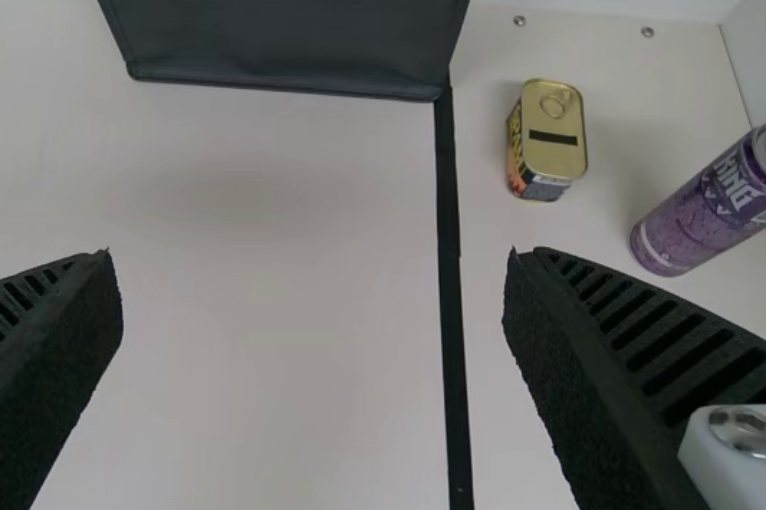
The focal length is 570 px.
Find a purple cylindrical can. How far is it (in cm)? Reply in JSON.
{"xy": [725, 200], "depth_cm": 38.7}
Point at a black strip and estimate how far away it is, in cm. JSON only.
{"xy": [451, 318], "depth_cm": 45.3}
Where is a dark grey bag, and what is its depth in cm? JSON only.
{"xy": [280, 6], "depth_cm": 44.9}
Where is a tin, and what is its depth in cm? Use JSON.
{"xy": [555, 135], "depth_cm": 48.2}
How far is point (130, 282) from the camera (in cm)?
44.6
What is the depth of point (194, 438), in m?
0.400
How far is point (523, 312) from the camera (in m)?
0.104
